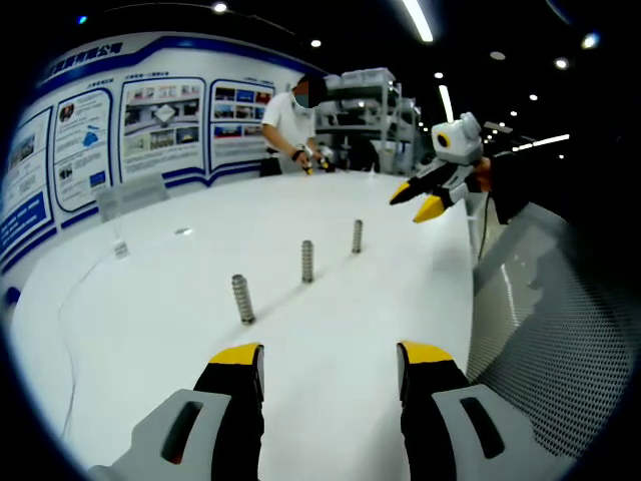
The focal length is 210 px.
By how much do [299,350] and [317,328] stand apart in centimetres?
3.5

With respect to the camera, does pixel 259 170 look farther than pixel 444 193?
Yes

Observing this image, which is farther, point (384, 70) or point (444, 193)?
point (384, 70)

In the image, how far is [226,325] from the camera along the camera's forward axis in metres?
0.204

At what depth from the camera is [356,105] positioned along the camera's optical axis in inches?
110.05

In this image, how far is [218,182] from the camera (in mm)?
2127

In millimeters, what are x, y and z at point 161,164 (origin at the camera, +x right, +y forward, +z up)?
(-1592, 1489, 790)

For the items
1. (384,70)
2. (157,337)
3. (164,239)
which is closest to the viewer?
(157,337)

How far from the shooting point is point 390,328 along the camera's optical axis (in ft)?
0.693

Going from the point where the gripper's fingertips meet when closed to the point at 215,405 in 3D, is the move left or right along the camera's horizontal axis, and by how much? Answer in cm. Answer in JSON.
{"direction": "left", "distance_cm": 4.0}

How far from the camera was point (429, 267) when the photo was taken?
1.074 feet

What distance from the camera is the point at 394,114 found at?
2.420 meters

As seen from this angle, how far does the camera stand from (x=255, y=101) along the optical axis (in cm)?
208.5

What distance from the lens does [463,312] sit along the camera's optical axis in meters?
0.225

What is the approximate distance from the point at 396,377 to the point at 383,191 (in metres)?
0.870

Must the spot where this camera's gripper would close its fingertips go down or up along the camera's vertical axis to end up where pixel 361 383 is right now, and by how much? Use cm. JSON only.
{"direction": "down", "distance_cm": 5.7}

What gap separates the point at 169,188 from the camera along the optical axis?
1.660 m

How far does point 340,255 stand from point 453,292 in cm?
19.4

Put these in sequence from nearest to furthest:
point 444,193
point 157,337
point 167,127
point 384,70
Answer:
point 157,337 → point 444,193 → point 167,127 → point 384,70

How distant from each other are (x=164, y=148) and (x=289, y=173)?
53.72 inches

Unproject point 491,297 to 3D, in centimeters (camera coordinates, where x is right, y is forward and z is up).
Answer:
(26.1, 25.4, -8.0)

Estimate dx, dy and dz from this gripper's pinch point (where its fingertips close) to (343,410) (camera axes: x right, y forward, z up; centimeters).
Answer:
(1.0, 1.3, -6.8)

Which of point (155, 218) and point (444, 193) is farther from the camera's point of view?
point (155, 218)

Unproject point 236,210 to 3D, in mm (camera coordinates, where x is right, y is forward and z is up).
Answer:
(-268, 593, 106)

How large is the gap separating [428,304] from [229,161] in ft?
8.198

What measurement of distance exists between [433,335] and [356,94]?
2931mm

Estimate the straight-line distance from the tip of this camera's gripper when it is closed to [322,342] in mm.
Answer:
86
